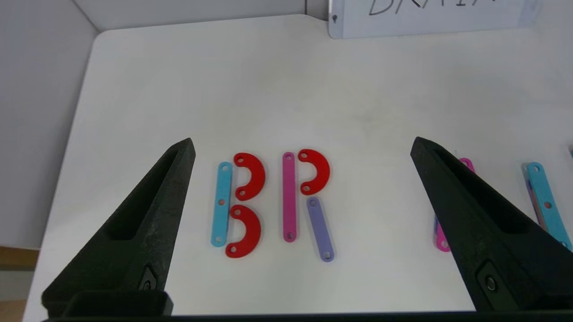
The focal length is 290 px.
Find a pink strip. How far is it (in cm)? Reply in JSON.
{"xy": [289, 175], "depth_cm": 41.7}
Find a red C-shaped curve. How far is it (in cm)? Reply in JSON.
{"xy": [309, 155], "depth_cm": 42.9}
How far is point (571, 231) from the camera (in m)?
0.368
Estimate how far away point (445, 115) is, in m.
0.445
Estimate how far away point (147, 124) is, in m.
0.474
